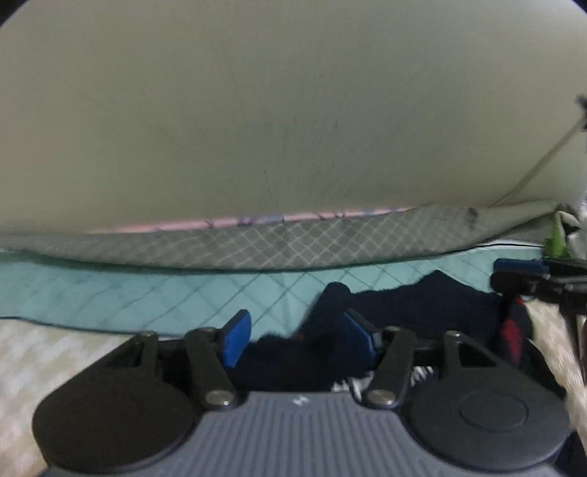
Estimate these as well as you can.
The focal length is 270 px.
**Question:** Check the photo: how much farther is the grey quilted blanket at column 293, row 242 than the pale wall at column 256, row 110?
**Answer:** 7.1cm

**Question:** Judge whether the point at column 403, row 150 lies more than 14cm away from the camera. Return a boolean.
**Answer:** True

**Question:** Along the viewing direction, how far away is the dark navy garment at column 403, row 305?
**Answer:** 20.8cm

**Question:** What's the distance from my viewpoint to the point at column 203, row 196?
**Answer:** 21.5cm

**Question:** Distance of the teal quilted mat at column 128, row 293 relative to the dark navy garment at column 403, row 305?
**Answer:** 22.2cm

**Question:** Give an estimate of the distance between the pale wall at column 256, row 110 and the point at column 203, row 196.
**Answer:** 8.6cm

